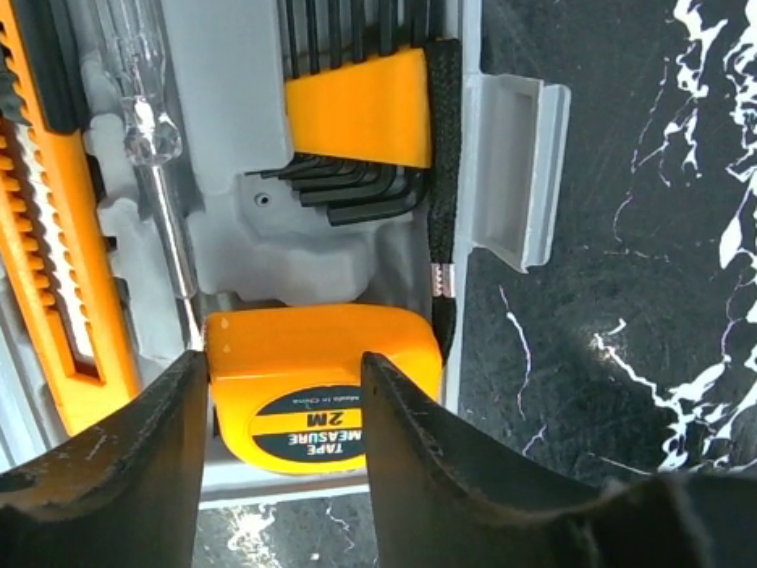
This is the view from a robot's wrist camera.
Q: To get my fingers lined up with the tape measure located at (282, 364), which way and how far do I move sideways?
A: left: 0.1 cm
